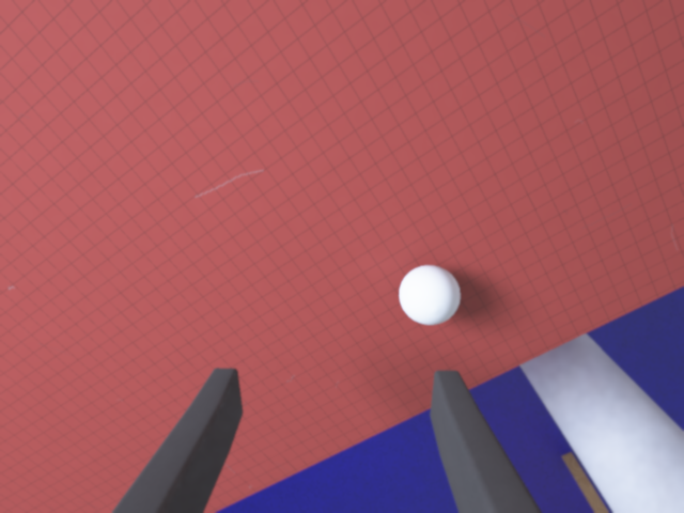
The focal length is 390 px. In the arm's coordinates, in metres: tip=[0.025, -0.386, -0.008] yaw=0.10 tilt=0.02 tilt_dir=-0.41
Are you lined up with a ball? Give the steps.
Ball: at (430, 295)
Spot straight below the gripper: (338, 317)
Gap right in the picture ≈ 0.038 m
Gap up in the picture ≈ 0.025 m
Picture right, in the arm's axes = (cos(yaw), sin(yaw)) = (cos(0.10), sin(0.10)) = (0.995, 0.100)
Picture up, in the arm's axes = (-sin(yaw), cos(yaw)) = (-0.100, 0.995)
Move = gap right · picture right + gap up · picture up = 0.038 · (0.995, 0.100) + 0.025 · (-0.100, 0.995) = (0.035, 0.029) m
New position = tip + move = (0.025, -0.386) + (0.035, 0.029) = (0.060, -0.357) m
Length of the move = √(0.035² + 0.029²) = 0.045 m
Lined up (within 0.02 m)? 0.045 ≥ 0.02, so no
